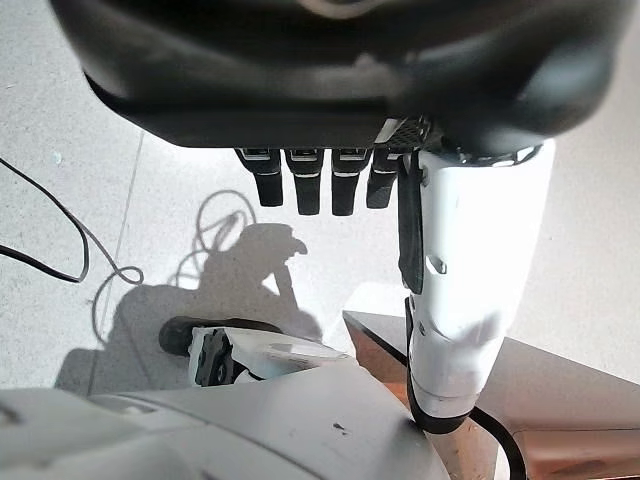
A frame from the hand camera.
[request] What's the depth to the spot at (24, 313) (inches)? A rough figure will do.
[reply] 18 in
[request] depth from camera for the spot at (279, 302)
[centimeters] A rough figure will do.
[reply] 56 cm
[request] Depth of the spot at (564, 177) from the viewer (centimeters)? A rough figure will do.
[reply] 72 cm
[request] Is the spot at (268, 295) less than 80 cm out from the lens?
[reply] yes
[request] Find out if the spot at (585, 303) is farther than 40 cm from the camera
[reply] yes
